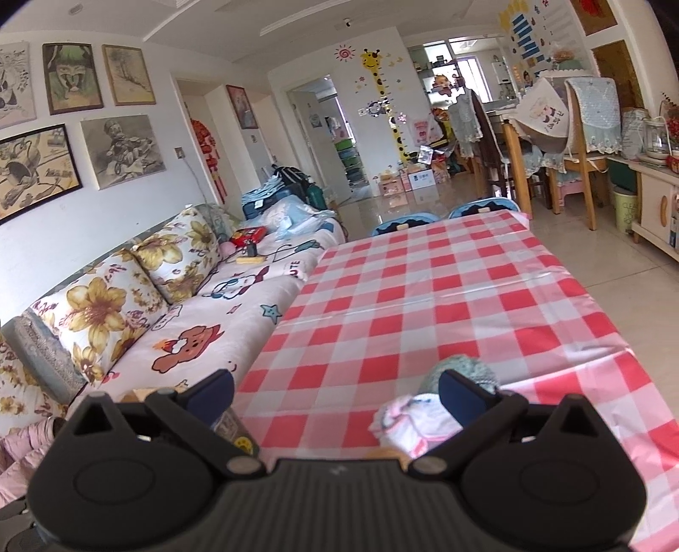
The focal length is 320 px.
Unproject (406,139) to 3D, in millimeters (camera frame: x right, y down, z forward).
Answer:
(855, -1982, 3514)

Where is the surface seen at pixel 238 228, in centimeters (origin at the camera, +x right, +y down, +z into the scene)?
(-62.7, -44.9, 189.9)

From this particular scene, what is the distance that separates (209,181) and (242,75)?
68.35 inches

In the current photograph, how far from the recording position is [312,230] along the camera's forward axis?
1.597 m

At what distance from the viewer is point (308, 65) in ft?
10.609

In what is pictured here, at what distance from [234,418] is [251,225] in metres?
1.705

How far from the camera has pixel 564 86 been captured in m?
1.006

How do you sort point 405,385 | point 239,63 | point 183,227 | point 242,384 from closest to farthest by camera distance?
point 405,385, point 242,384, point 183,227, point 239,63

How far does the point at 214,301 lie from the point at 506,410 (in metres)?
1.206

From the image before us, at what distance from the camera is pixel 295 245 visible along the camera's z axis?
4.876 ft

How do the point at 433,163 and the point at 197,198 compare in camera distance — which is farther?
the point at 433,163

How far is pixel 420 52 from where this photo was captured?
3422 mm

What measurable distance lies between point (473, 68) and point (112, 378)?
559.9cm

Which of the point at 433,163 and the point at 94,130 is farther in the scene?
the point at 433,163

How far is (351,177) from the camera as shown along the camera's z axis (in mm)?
4737

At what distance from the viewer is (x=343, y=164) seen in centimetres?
466.6

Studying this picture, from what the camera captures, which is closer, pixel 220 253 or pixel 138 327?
pixel 138 327

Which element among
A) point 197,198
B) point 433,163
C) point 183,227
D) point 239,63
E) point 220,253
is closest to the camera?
point 183,227

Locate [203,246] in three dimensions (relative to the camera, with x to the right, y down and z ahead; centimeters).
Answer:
(-64.6, -25.7, 142.1)

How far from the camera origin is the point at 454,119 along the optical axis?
6.698 feet

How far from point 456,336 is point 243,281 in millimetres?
1035

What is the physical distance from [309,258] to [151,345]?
70.5 cm

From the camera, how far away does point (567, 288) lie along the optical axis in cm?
39.6
